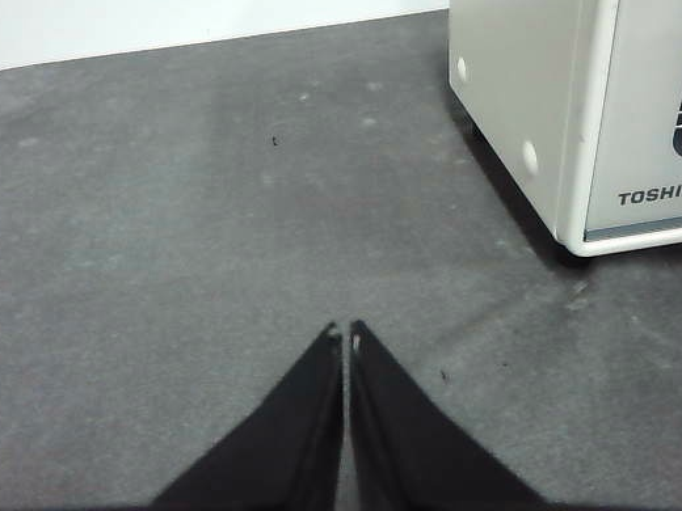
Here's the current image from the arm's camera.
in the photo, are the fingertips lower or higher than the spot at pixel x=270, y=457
higher

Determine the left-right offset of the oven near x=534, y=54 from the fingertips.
right: 8.6 cm

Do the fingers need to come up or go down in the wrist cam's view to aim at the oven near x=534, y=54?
up

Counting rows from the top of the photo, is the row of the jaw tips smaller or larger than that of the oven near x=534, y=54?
larger

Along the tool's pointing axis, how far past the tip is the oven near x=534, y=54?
16.3 cm

